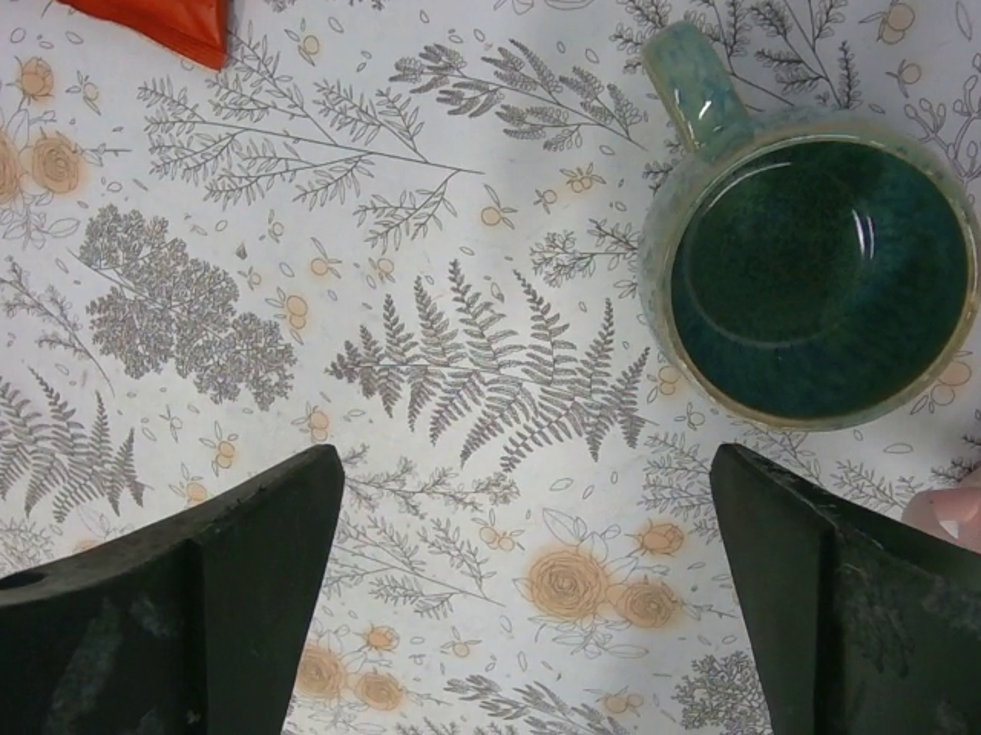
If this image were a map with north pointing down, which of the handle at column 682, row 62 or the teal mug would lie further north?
the teal mug
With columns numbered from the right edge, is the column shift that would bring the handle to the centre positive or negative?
positive
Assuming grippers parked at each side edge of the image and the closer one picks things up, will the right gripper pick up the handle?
yes
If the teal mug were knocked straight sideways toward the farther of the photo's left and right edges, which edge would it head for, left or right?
left
